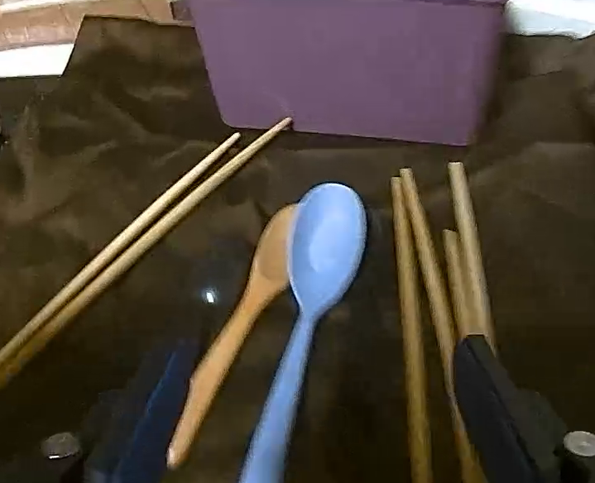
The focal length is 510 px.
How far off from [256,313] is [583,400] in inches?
6.05

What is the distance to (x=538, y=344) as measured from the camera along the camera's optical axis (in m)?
0.21

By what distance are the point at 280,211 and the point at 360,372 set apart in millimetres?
106

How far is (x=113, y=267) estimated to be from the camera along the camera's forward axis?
260mm

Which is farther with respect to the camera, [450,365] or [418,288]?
[418,288]

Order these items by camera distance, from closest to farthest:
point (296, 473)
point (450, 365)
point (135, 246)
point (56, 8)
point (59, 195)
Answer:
point (296, 473), point (450, 365), point (135, 246), point (59, 195), point (56, 8)

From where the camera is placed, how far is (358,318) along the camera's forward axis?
232mm

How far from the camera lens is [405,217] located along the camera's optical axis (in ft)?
0.88

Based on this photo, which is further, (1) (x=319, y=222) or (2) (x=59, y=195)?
(2) (x=59, y=195)

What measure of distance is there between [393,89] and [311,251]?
0.11 m

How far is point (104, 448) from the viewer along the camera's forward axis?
7.5 centimetres

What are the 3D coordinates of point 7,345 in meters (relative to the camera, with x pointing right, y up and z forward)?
(-0.152, -0.056, 0.232)

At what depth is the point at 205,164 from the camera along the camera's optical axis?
0.993ft

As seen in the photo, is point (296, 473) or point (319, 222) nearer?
point (296, 473)

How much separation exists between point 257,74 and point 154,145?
0.08 m

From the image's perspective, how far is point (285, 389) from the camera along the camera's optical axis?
0.20m

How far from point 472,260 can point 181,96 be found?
9.65 inches

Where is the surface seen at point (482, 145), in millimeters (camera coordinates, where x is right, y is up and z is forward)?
(114, 58, 297)

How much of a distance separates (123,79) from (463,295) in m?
0.31

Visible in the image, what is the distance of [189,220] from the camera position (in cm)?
28.4

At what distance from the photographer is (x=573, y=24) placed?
13.82 inches

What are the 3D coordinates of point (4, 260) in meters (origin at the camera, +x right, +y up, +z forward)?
(-0.179, -0.014, 0.274)

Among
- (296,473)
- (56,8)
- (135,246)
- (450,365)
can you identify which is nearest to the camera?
(296,473)
